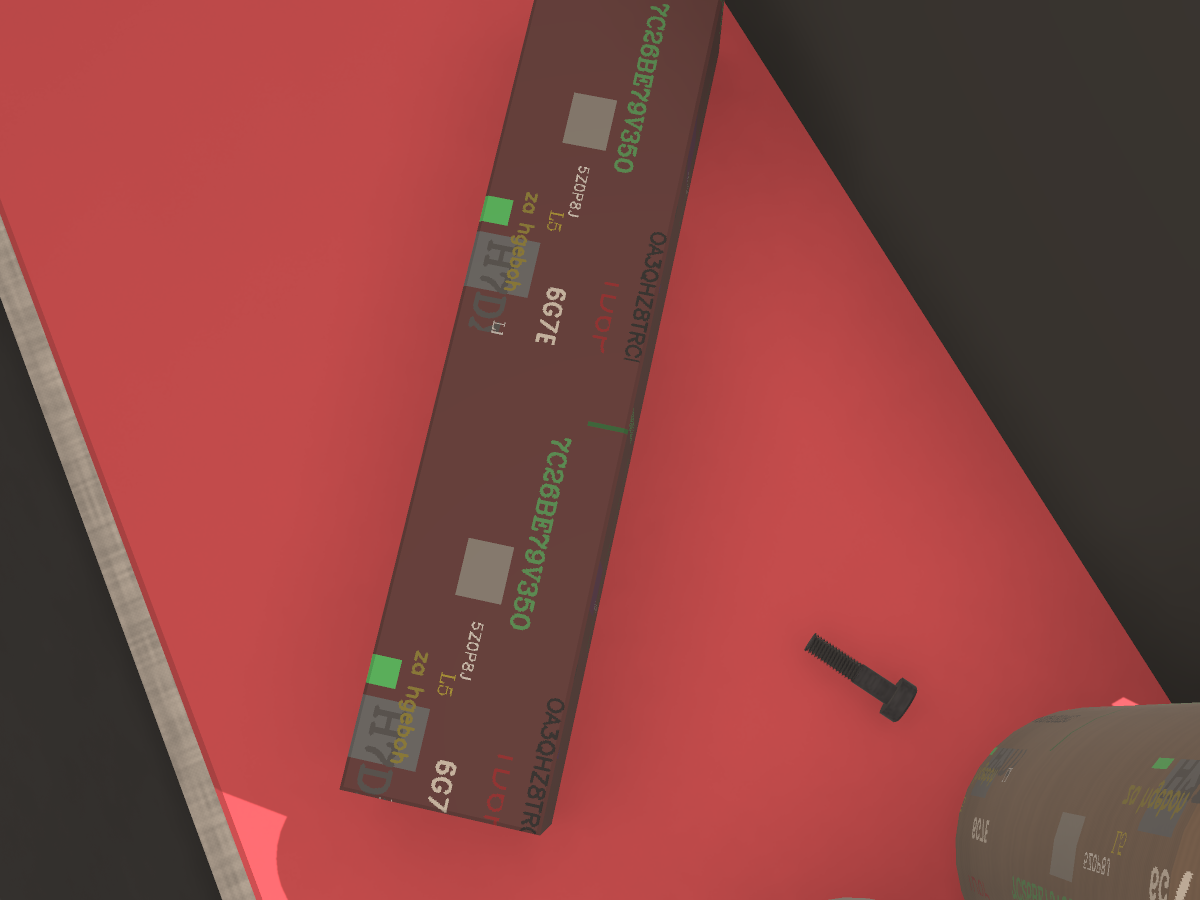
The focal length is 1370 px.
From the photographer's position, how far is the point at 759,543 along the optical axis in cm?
31.8

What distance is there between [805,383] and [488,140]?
9.9cm

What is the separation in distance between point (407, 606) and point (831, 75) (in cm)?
14.8

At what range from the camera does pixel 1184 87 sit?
0.608 ft

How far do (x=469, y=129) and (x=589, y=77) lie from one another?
0.05 m

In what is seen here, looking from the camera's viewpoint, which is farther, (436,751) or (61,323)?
(61,323)

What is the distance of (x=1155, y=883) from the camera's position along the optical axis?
182mm

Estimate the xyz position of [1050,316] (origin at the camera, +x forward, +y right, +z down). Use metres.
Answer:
(0.262, 0.086, -0.026)

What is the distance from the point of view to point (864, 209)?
12.92 inches

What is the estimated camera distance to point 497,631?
28.1 cm

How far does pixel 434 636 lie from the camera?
0.28 m

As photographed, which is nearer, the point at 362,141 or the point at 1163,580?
the point at 1163,580

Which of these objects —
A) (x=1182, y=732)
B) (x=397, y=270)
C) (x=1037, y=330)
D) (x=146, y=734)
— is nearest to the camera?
(x=1182, y=732)

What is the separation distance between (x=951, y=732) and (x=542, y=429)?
0.378 feet

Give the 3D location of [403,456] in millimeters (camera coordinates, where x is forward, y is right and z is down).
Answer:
(325, -47, 2)

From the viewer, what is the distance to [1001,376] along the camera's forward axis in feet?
0.99

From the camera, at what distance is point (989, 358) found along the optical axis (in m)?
0.30
